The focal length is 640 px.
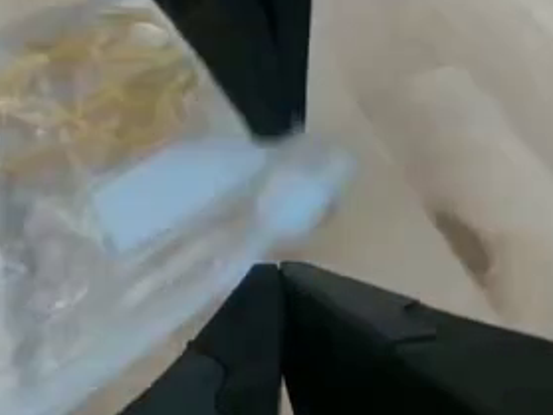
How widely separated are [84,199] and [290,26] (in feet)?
0.305

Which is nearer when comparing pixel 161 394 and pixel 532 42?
pixel 161 394

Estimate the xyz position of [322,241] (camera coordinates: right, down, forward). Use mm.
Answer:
(13, 10, 200)

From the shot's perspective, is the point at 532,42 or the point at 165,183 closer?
the point at 165,183

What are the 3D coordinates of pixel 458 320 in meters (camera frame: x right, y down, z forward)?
(0.020, 0.013, 0.075)

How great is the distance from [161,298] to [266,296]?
103mm

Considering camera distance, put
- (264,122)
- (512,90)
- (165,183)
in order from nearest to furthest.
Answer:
(264,122), (165,183), (512,90)

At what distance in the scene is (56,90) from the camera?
0.236 metres

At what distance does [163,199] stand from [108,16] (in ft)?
0.328

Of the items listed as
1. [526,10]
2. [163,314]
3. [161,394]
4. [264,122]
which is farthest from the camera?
[526,10]

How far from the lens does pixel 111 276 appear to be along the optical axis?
0.191 m

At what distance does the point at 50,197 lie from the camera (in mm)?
207

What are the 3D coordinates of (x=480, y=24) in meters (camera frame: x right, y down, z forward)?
(0.081, -0.073, 0.261)

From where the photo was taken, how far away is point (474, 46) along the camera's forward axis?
25.3 centimetres

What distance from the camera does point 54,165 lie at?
21.5 centimetres

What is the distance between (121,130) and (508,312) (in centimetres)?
13.8

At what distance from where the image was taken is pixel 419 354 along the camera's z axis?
6.2 cm

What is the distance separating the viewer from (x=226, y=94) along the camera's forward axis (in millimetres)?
166

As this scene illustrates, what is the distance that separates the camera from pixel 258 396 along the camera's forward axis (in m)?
0.065

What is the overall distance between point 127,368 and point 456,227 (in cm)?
10.7

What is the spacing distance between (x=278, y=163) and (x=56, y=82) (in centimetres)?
9.4

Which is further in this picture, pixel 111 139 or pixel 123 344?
pixel 111 139

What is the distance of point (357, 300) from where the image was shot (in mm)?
85
